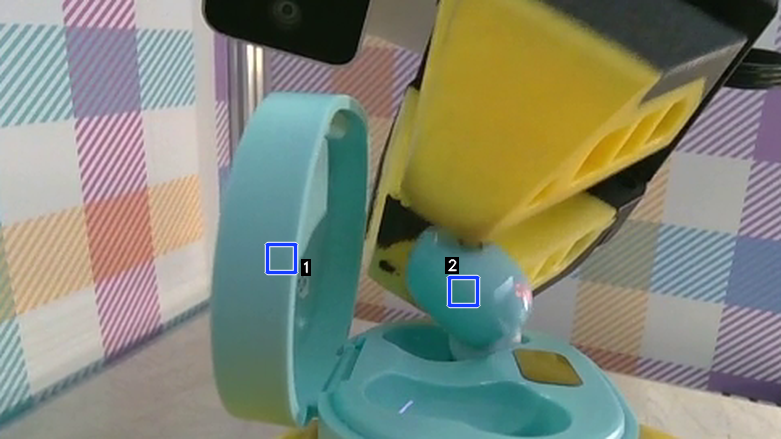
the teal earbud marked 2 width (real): 1.9 centimeters
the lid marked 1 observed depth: 6.4 centimeters
